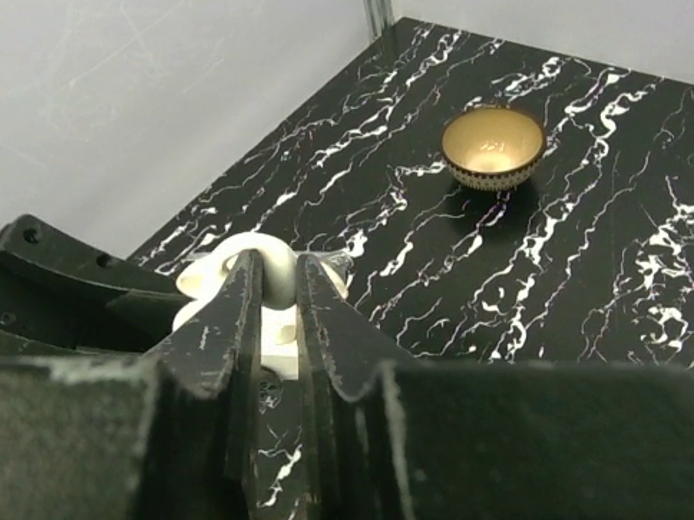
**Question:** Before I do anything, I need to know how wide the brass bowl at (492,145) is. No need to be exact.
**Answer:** About 106mm.

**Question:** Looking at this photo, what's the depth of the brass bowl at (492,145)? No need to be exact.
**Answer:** Roughly 648mm.

